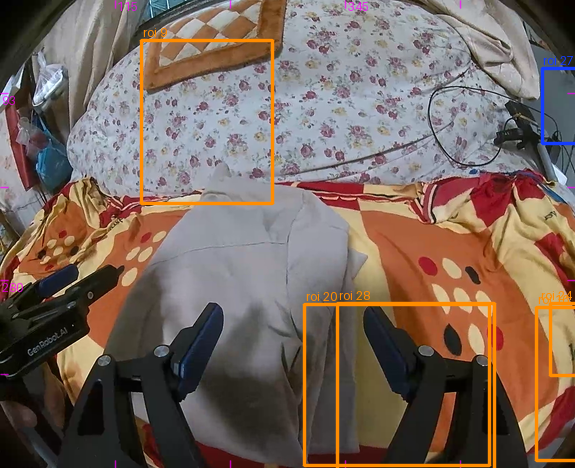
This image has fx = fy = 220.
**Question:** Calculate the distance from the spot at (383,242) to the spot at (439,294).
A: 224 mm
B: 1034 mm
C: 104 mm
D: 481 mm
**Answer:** C

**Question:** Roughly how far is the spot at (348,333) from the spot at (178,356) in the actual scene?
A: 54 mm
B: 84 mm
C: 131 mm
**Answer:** C

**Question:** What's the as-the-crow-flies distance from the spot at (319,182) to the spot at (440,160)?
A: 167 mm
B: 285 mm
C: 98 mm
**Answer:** B

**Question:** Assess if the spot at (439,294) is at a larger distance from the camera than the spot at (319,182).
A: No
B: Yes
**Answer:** A

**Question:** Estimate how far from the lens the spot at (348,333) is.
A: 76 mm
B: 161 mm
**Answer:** B

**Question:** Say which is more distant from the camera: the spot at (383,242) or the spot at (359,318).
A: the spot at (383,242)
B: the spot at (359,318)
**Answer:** A

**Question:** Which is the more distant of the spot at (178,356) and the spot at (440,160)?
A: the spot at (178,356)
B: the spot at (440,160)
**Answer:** B

